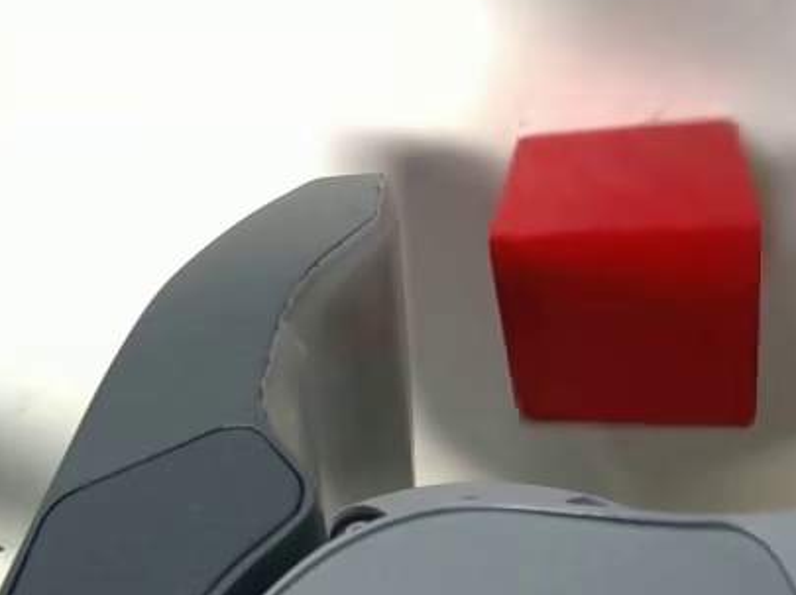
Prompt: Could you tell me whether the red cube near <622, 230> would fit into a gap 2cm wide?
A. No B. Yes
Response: A.

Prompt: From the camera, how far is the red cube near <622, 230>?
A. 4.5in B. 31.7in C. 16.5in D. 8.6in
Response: A.

